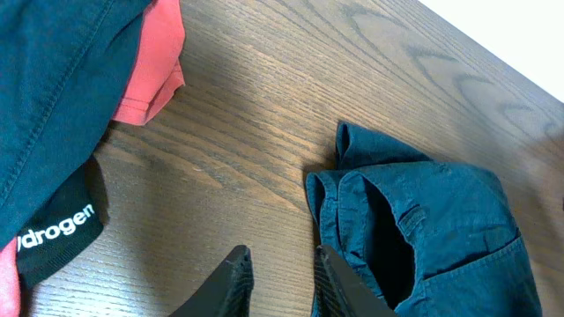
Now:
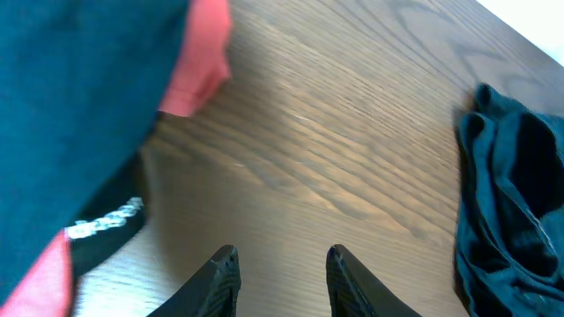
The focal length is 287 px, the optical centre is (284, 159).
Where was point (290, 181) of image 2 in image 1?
[249, 183]
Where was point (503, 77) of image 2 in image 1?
[455, 76]
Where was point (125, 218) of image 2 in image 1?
[75, 226]
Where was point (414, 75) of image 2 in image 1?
[370, 78]
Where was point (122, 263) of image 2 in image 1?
[79, 270]
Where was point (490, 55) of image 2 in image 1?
[442, 57]
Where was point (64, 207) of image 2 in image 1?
[13, 217]
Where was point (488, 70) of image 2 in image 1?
[441, 71]
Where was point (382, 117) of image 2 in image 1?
[339, 119]
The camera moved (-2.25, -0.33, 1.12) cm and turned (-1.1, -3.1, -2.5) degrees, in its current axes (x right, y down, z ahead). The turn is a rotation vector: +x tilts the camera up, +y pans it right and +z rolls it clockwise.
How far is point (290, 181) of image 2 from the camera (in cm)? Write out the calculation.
Match in image 1: (249, 183)
Lens distortion: small
With the camera's turn undone = (249, 183) rotated by (1.1, 3.1, 2.5) degrees = (264, 176)
Parallax in x = 264 - 290 = -26 px
Pixels from centre = 264 - 284 = -20 px
Depth = (focal length * move right - pixels from centre * move ahead) / parallax = (287 * (-2.25) - (-20) * 1.12) / (-26) = (-645.75 - (-22.4)) / (-26) = -623.35 / (-26) = 24.0 cm
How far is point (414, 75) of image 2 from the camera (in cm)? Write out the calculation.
Match in image 1: (370, 78)
Lens distortion: small
With the camera's turn undone = (370, 78) rotated by (1.1, 3.1, 2.5) degrees = (391, 75)
Parallax in x = 391 - 414 = -23 px
Pixels from centre = 391 - 284 = 107 px
Depth = (focal length * move right - pixels from centre * move ahead) / parallax = (287 * (-2.25) - 107 * 1.12) / (-23) = (-645.75 - 119.84) / (-23) = -765.59 / (-23) = 33.3 cm
